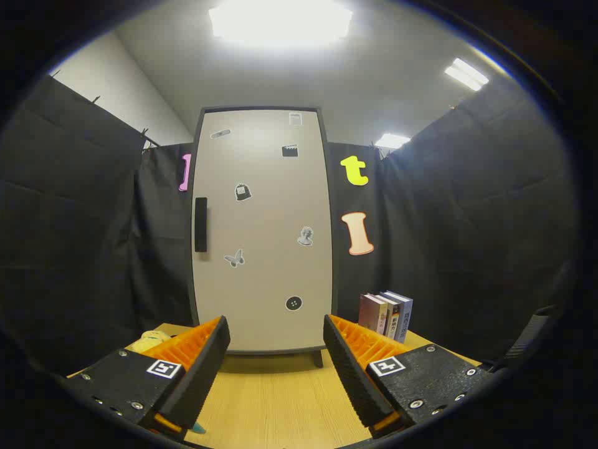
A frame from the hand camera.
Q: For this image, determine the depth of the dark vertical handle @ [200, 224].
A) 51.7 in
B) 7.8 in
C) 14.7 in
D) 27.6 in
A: C) 14.7 in
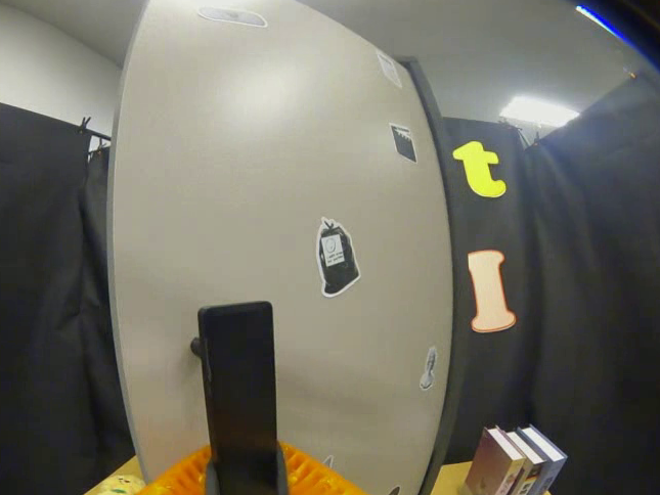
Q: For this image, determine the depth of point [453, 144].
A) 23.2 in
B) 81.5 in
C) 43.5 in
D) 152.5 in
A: C) 43.5 in
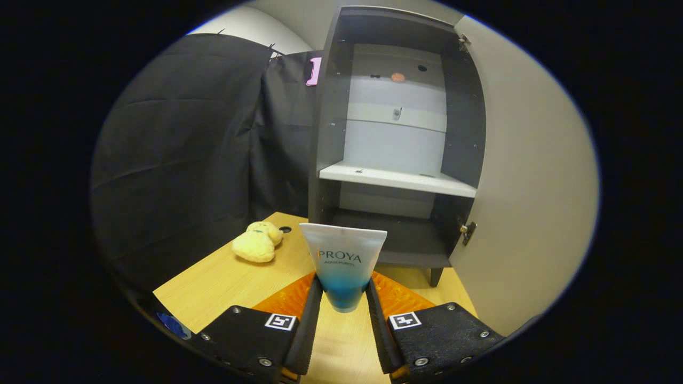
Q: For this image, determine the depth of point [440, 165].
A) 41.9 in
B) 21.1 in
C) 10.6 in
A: B) 21.1 in
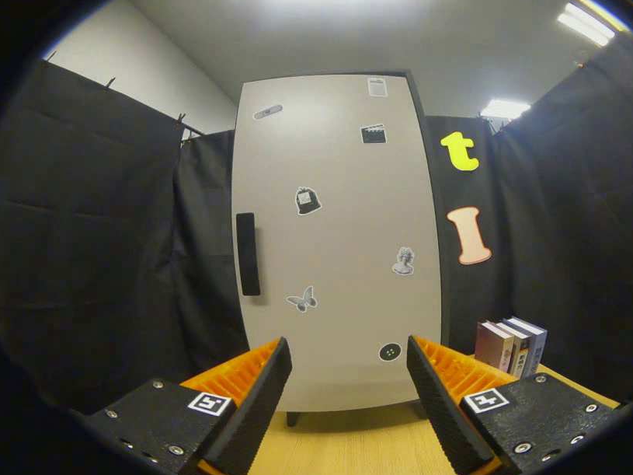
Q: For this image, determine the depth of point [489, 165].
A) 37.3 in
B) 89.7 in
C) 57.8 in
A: A) 37.3 in
